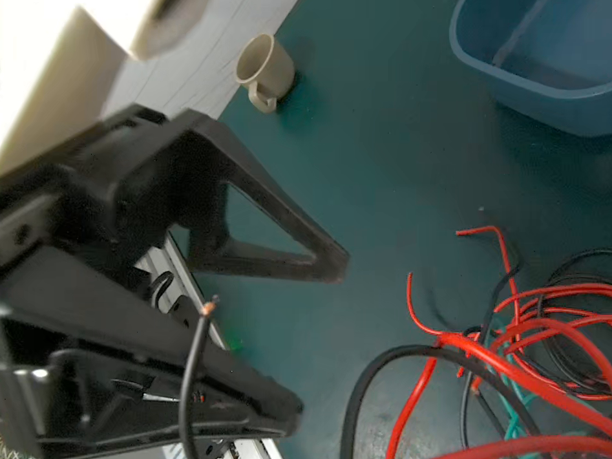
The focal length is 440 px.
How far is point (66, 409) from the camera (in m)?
0.129
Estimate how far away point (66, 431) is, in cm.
13.1
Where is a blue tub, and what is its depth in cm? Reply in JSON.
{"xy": [581, 8], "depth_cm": 35.3}
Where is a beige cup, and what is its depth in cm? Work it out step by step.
Pixel: (263, 67)
Edges: (244, 47), (284, 95)
Size in the image = sqrt((284 - 244)^2 + (95 - 47)^2) = 62 px
Actual size ≈ 7.9 cm
Distance from the camera = focal length * actual size / size in the image = 440 * 7.9 / 62 = 56.1 cm
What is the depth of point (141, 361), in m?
0.117
